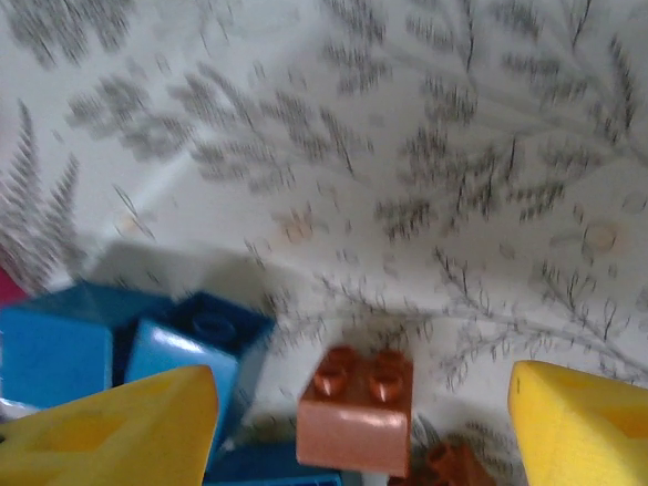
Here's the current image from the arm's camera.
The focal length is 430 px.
> From the camera's view, which side of the blue lego @ (68, 339), left or right, is farther from the gripper?
left
> Holding the gripper still, which way must the blue lego @ (68, 339) be shifted, left or right as the camera sees it, to end up at the gripper?
right
